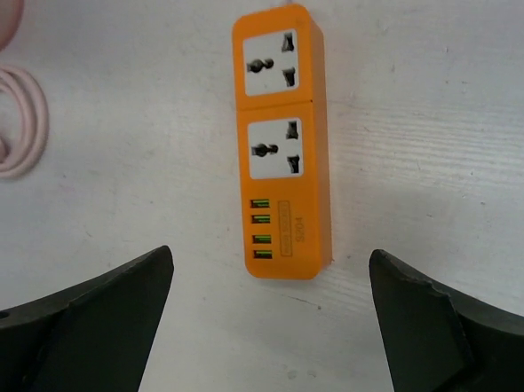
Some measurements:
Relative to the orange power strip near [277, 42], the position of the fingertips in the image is lower.
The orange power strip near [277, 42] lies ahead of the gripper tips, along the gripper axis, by 0.12 metres.
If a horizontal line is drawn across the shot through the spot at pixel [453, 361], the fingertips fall above it.
